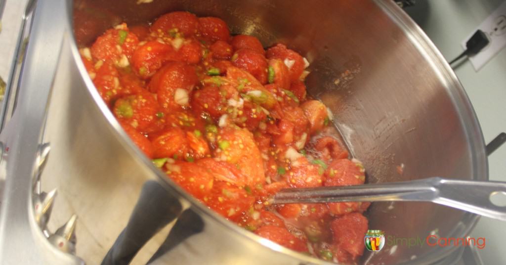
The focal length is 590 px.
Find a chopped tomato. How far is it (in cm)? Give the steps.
Position in the image: (240, 153)
Edge pixels: (222, 128), (263, 181)
Size in the image = sqrt((263 - 222)^2 + (181 - 128)^2) = 67 px
Actual size ≈ 5.5 cm
Depth = focal length * actual size / size in the image = 590 * 5.5 / 67 = 48.4 cm
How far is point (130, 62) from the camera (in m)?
0.511
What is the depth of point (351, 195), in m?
0.402
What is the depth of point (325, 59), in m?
0.575
